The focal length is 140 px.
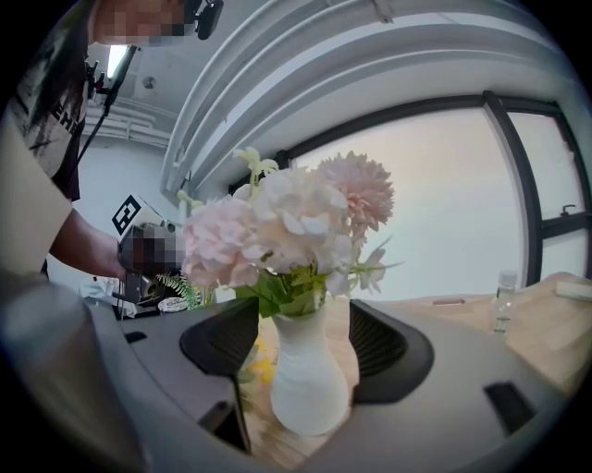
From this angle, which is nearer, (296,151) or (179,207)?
(296,151)

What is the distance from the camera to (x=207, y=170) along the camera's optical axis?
1.531m

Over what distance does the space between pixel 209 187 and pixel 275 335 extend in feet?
5.753

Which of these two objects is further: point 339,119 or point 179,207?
point 179,207

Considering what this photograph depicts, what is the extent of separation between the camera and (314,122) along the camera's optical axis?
79.1cm

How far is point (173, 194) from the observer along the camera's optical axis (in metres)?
1.864

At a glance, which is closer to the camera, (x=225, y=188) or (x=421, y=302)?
(x=421, y=302)

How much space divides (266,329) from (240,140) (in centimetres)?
139.7

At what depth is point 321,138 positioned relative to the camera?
3.021 ft

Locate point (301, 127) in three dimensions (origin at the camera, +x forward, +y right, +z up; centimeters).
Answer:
(83.2, 2.2, 75.0)

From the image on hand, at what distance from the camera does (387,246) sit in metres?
0.757

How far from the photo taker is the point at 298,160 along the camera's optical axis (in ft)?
3.757

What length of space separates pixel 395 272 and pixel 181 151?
2.767m

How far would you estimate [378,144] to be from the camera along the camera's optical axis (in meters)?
0.749

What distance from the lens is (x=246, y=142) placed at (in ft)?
3.310

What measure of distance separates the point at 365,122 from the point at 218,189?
1668 millimetres

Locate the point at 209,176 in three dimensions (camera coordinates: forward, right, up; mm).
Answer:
(1491, -1095, 714)

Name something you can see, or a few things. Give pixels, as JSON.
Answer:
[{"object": "white vase", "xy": [310, 379]}]
